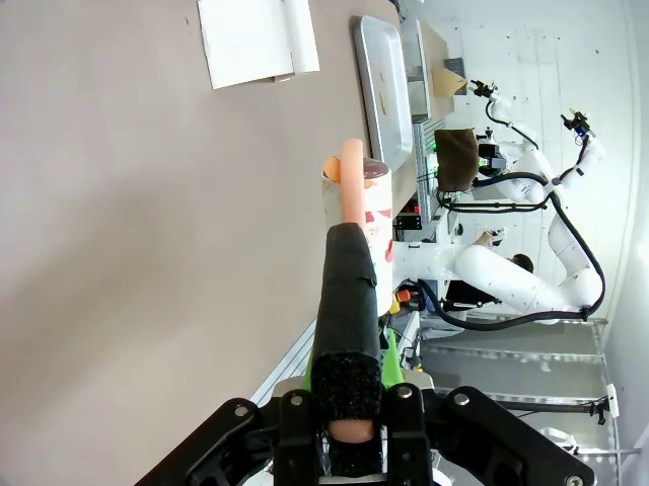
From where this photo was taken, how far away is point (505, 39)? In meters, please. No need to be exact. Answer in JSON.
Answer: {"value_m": 3.24}
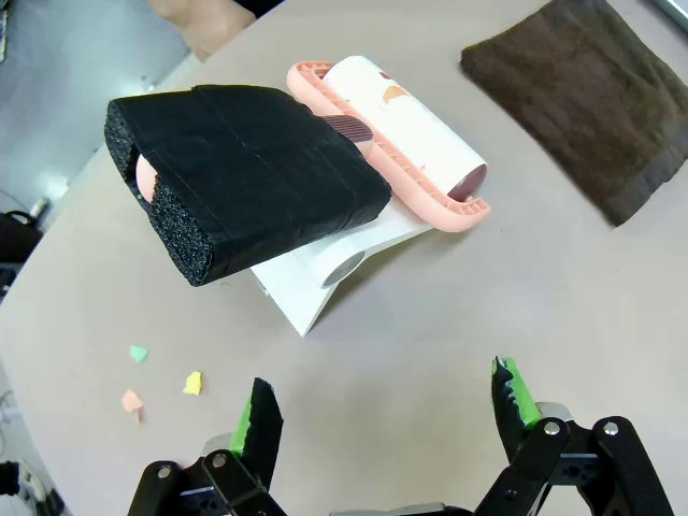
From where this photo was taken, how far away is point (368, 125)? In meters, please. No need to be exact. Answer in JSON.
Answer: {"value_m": 0.18}
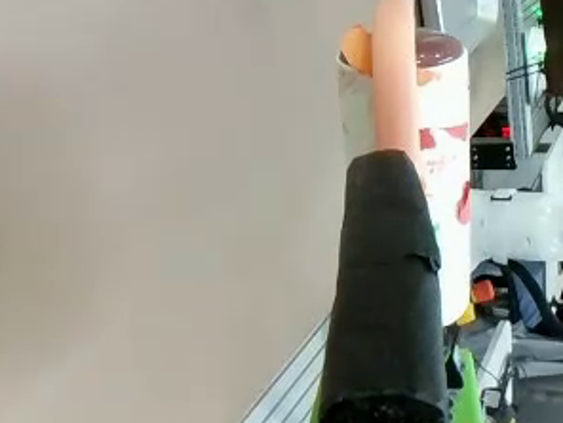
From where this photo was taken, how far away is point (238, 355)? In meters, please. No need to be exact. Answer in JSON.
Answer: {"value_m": 0.47}
